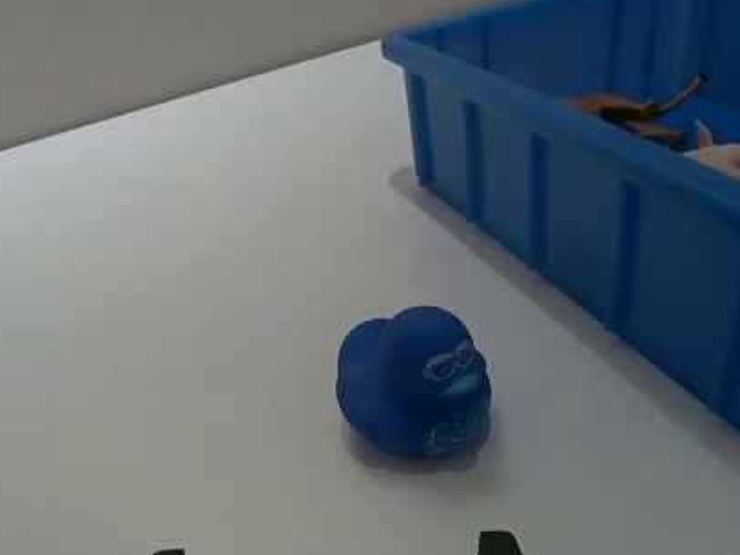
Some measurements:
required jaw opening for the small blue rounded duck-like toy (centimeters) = 5
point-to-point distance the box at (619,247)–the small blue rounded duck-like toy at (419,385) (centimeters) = 8
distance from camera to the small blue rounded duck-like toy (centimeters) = 20
